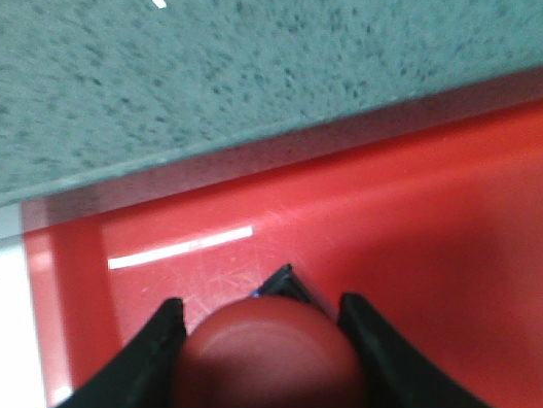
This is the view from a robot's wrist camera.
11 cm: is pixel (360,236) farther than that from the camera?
yes

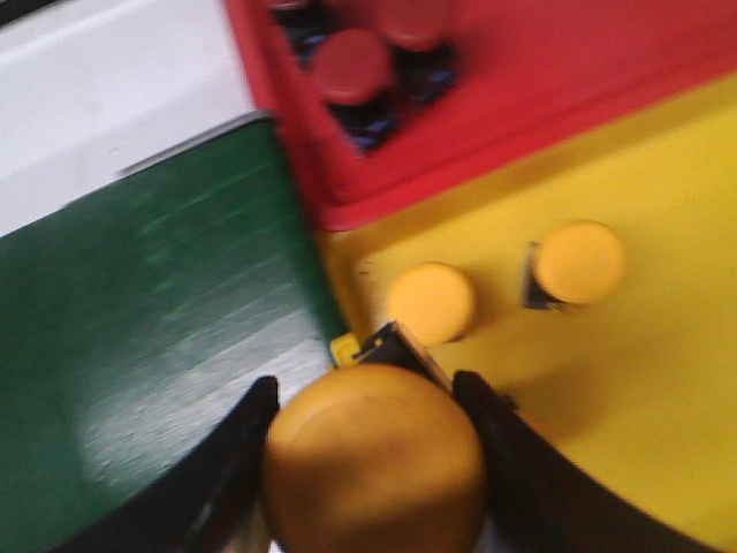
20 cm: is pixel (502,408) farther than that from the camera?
no

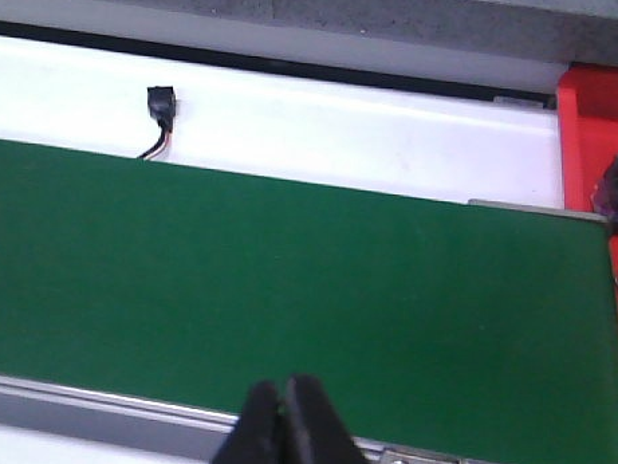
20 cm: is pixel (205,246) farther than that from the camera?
yes

